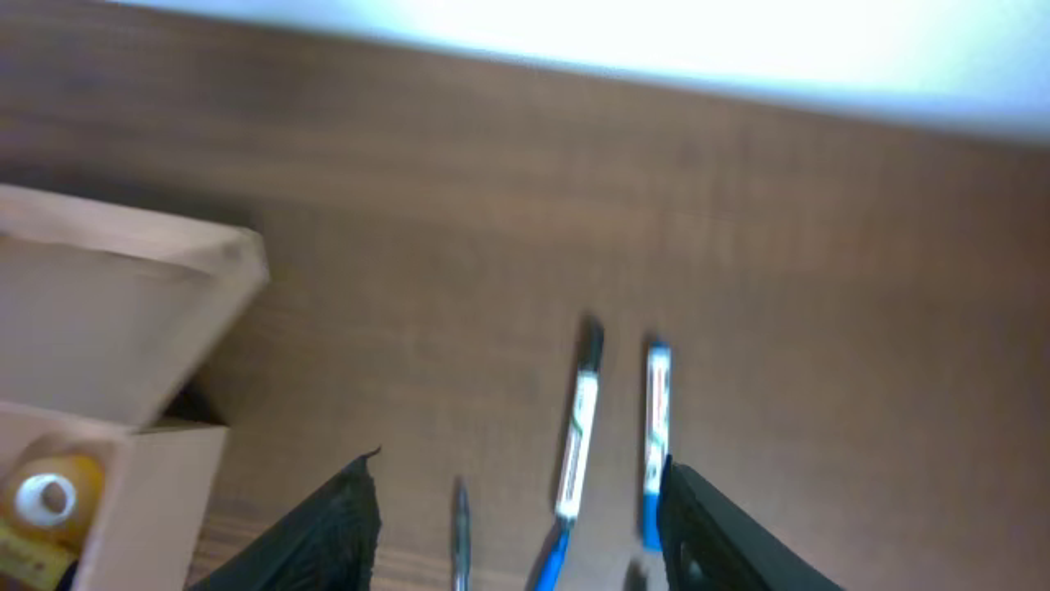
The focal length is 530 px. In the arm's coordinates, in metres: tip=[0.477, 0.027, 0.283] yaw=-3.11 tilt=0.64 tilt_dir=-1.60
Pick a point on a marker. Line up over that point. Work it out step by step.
Marker: at (658, 360)
Going straight down, the gripper lands at: (505, 430)
Gap right in the picture ≈ 0.109 m
Gap up in the picture ≈ 0.050 m
Picture right, in the arm's axes = (cos(yaw), sin(yaw)) = (cos(-3.11), sin(-3.11)) = (-1.000, -0.032)
Picture up, in the arm's axes = (-sin(yaw), cos(yaw)) = (0.032, -1.000)
Move = gap right × picture right + gap up × picture up = 0.109 × (-1.000, -0.032) + 0.050 × (0.032, -1.000) = (-0.107, -0.053) m
Target = tip + move = (0.477, 0.027) + (-0.107, -0.053) = (0.370, -0.026) m
Length of the move = √((-0.107)² + (-0.053)²) = 0.119 m
Lined up already (within 0.02 m)? 0.119 ≥ 0.02, so no
